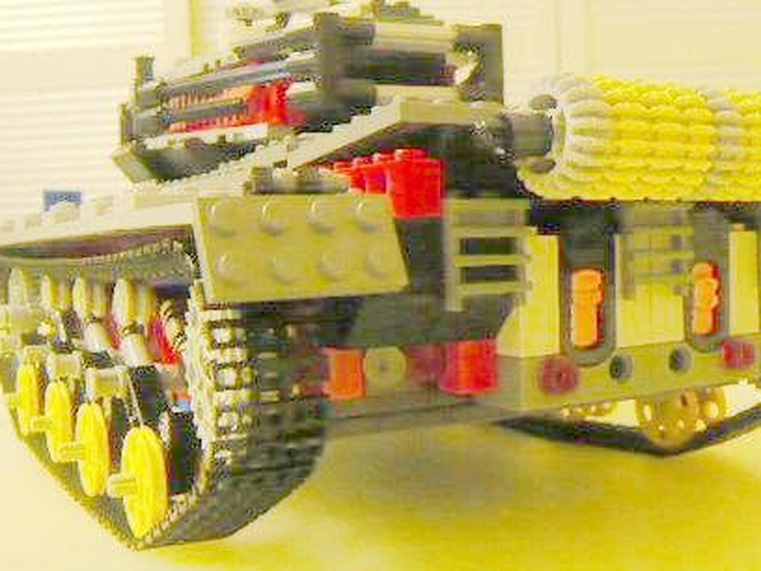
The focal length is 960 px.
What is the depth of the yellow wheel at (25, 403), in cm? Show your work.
Edges: (28, 362), (25, 436)
Actual size ≈ 2.6 cm
Size in the image = √((28 − 25)² + (436 − 362)²) = 74 px
Distance from the camera = focal length × actual size ÷ size in the image = 960 × 2.6 ÷ 74 = 33.7 cm
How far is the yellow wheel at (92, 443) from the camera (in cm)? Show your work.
Edges: (88, 401), (96, 496)
Actual size ≈ 2.5 cm
Size in the image = √((96 − 88)² + (496 − 401)²) = 95 px
Distance from the camera = focal length × actual size ÷ size in the image = 960 × 2.5 ÷ 95 = 25.3 cm
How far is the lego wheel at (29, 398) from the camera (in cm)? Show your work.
Edges: (29, 361), (26, 436)
Actual size ≈ 2.6 cm
Size in the image = √((29 − 26)² + (436 − 361)²) = 75 px
Distance from the camera = focal length × actual size ÷ size in the image = 960 × 2.6 ÷ 75 = 33.3 cm
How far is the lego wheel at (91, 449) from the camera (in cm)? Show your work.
Edges: (90, 401), (95, 497)
Actual size ≈ 2.5 cm
Size in the image = √((95 − 90)² + (497 − 401)²) = 96 px
Distance from the camera = focal length × actual size ÷ size in the image = 960 × 2.5 ÷ 96 = 25.0 cm
